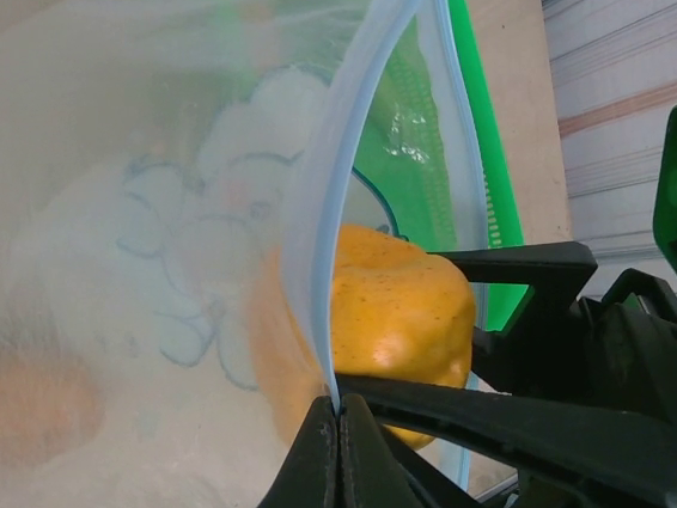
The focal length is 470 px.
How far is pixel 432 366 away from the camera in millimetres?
132

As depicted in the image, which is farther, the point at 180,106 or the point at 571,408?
the point at 180,106

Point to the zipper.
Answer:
(309, 248)

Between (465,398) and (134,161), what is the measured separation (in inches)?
12.08

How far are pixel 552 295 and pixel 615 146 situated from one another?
0.688 metres

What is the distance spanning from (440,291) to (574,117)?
767mm

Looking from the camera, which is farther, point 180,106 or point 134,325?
point 180,106

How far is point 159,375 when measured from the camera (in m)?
0.330

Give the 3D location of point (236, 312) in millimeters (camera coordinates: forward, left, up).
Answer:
(367, 81, -46)

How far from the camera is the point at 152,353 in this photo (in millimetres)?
329

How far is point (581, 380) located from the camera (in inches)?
6.55

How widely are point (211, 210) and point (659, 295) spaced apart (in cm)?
30.2

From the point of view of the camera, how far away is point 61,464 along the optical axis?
0.292 metres

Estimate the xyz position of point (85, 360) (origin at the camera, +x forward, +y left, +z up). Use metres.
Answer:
(0.305, 0.169, -0.071)

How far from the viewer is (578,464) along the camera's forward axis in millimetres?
97

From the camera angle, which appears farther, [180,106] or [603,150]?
[603,150]

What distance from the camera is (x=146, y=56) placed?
351mm

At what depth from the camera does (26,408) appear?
0.285m
